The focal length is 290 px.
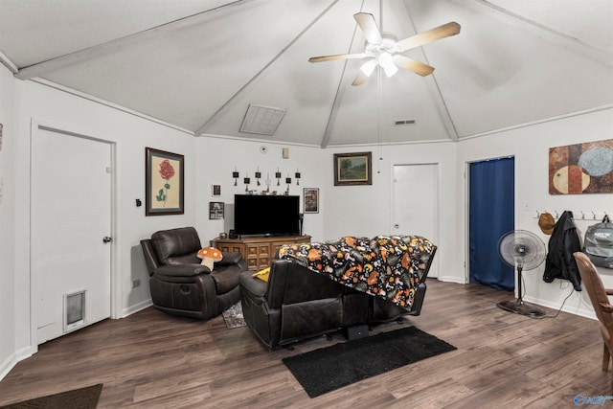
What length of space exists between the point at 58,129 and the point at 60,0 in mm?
1373

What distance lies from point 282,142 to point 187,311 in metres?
3.36

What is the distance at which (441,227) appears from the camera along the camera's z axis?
5223 mm

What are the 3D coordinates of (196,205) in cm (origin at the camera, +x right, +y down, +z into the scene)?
(-184, 2, 481)

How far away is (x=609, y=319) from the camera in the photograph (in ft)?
6.70

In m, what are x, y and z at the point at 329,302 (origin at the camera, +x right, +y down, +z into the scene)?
(0.23, 0.94, 2.76)

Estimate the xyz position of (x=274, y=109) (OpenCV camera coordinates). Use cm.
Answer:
(-51, -150, 454)

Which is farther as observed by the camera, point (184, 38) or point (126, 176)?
point (126, 176)

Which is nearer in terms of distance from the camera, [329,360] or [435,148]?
[329,360]

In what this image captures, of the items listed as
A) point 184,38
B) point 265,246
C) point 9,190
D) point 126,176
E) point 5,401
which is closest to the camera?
point 5,401

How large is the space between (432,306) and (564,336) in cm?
133

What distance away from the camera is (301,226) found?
5.43m

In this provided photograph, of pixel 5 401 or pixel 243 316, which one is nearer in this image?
pixel 5 401

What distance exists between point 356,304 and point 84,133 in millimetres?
3449

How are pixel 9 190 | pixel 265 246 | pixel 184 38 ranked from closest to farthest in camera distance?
pixel 9 190 < pixel 184 38 < pixel 265 246

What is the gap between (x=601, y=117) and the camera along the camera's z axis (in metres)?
3.43

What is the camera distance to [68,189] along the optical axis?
10.1 feet

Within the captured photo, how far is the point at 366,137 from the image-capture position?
5.41 meters

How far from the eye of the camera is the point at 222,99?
412cm

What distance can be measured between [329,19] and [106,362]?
3.95 metres

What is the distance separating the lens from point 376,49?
8.64ft

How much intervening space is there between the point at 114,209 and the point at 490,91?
5.12 meters

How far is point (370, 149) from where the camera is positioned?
18.4 feet
